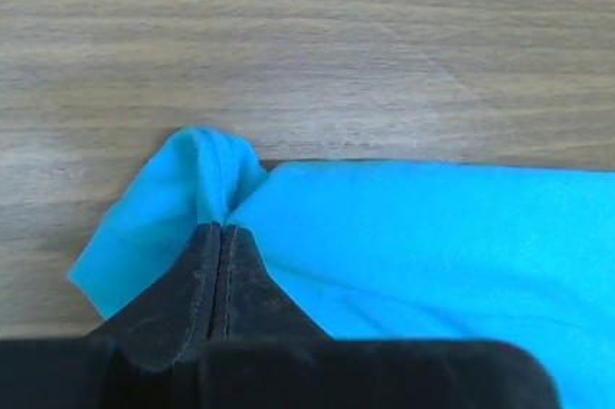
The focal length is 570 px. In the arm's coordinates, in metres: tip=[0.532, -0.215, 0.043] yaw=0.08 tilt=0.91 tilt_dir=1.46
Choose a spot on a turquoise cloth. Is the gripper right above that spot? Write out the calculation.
Turquoise cloth: pixel (571, 265)
Spot straight below the gripper: (212, 230)
Gap right in the image ~ 0.126 m
Gap up in the image ~ -0.016 m
Image right, in the arm's axes = (cos(yaw), sin(yaw)) = (cos(0.08), sin(0.08)) = (0.997, 0.080)
Image up, in the arm's axes = (-sin(yaw), cos(yaw)) = (-0.080, 0.997)
Move = gap right * image right + gap up * image up = 0.126 * (0.997, 0.080) + (-0.016) * (-0.080, 0.997) = (0.127, -0.006) m
Target = tip + move = (0.532, -0.215) + (0.127, -0.006) = (0.659, -0.221) m
Length of the move = sqrt(0.127**2 + (-0.006)**2) = 0.127 m
Lined up (within 0.02 m)? 0.127 >= 0.02, so no
